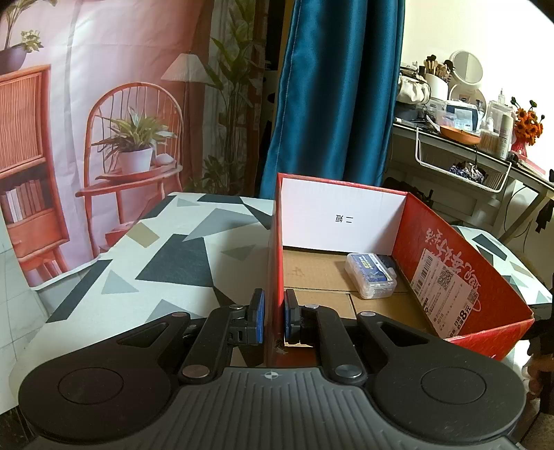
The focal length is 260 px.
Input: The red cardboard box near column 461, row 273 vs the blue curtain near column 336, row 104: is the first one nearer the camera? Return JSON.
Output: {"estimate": true}
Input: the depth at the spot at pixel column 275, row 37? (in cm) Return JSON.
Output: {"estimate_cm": 109.9}
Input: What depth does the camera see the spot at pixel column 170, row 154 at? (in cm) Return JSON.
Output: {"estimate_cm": 94.3}
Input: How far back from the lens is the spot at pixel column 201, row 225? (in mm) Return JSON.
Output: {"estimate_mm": 482}
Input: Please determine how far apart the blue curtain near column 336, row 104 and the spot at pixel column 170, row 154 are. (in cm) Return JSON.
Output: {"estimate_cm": 69.3}
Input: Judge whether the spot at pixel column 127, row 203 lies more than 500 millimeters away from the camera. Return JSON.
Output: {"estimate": true}
